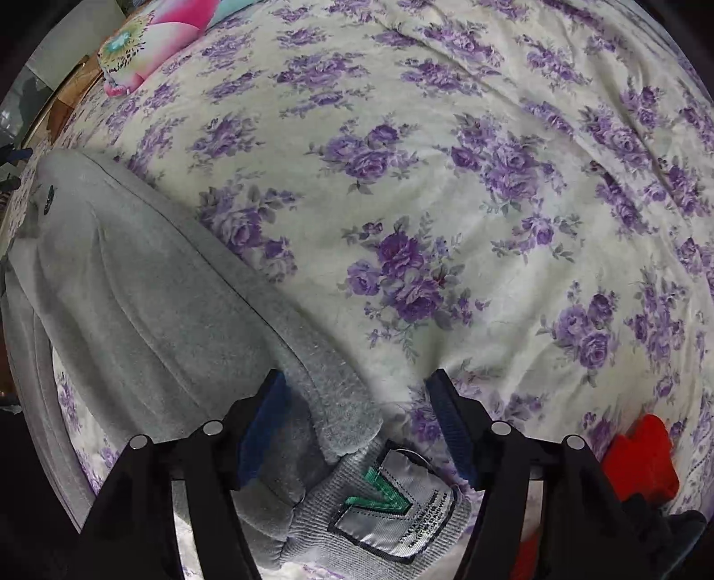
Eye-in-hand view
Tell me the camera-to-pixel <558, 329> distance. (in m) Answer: about 0.118 meters
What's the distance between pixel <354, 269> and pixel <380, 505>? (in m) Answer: about 0.111 meters
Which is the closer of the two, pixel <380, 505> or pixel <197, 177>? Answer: pixel <380, 505>
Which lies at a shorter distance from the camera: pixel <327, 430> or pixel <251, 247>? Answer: pixel <327, 430>
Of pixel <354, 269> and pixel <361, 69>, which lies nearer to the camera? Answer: pixel <354, 269>
